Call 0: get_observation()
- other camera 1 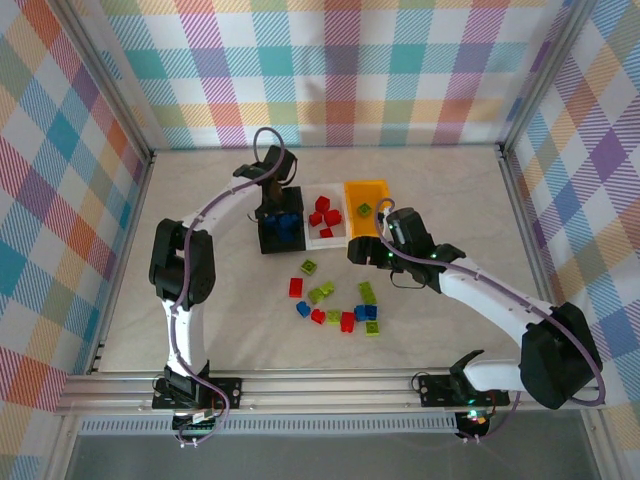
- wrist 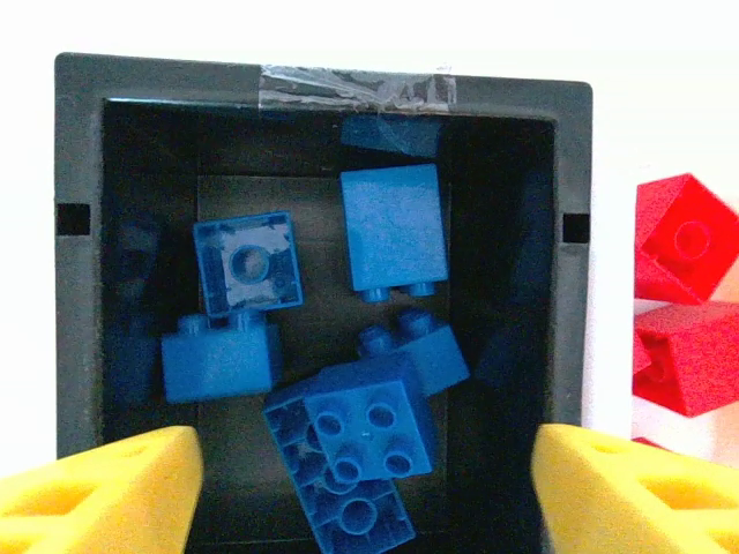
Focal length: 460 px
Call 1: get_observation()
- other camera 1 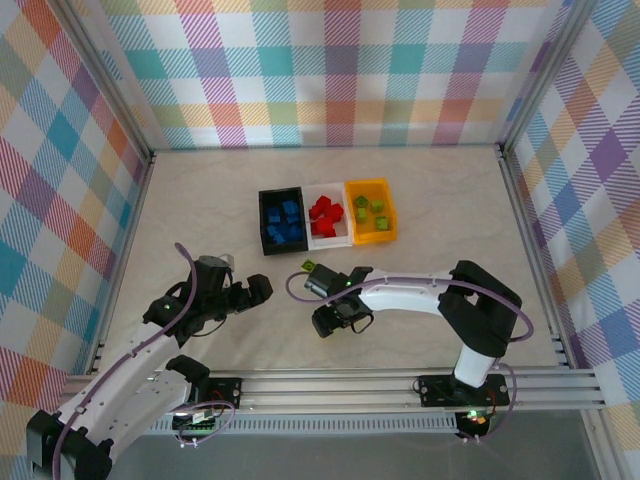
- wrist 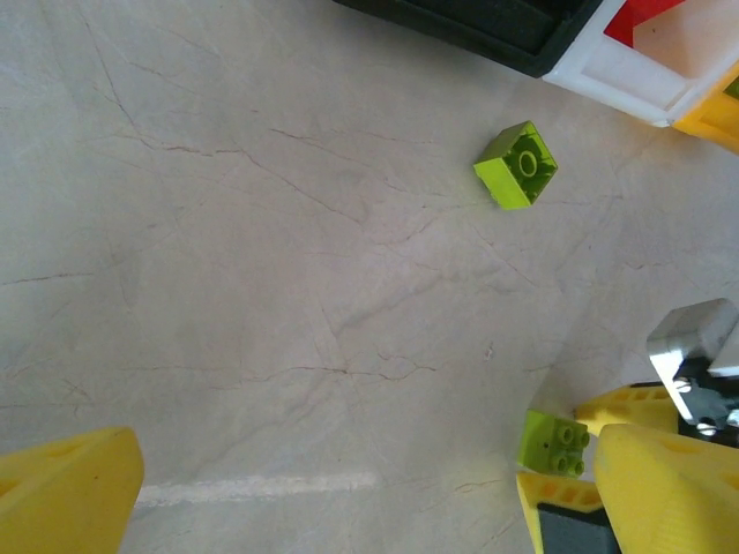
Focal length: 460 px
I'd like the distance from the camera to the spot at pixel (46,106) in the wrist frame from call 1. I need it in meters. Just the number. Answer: 0.147
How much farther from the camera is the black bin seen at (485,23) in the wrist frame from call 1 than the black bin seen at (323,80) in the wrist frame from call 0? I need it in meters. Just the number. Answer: 0.099
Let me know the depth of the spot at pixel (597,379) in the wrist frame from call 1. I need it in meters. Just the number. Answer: 0.299
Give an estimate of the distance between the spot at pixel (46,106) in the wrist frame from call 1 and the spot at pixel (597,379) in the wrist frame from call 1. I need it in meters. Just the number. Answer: 0.325
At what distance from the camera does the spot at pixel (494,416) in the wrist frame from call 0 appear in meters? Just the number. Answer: 0.138
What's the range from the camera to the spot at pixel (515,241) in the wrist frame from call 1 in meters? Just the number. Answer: 0.258
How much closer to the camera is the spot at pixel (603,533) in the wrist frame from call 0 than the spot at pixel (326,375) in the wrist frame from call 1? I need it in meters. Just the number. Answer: 0.130
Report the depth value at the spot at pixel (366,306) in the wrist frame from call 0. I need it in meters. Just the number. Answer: 0.178
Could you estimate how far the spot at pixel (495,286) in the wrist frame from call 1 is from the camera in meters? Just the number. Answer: 0.251
